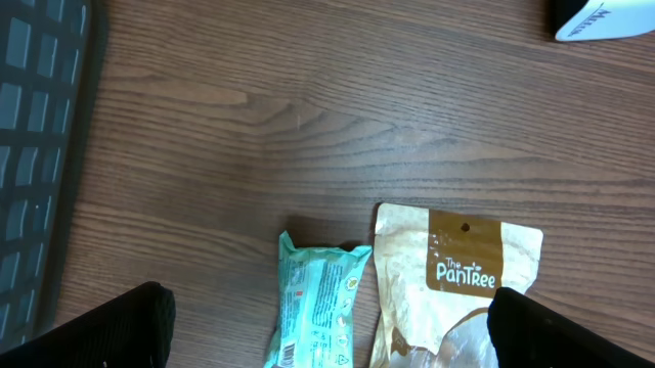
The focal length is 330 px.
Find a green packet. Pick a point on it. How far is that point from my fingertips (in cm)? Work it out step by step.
Where the fingertips would meet: pixel (325, 302), depth ≈ 9.5 cm
Green packet: pixel (319, 271), depth ≈ 26.8 cm
Forward = object depth − fingertip depth = 26.8 − 9.5 = 17.3 cm
Right of the fingertips ≈ -0.6 cm
Down from the fingertips ≈ 3.6 cm
Total distance = √(forward² + right² + down²) = √(17.3² + (-0.6)² + 3.6²) = 17.7 cm
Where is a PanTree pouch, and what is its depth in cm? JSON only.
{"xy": [451, 256], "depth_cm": 27.5}
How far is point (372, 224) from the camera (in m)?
0.30
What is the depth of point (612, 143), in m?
0.30
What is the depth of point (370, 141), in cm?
29.3
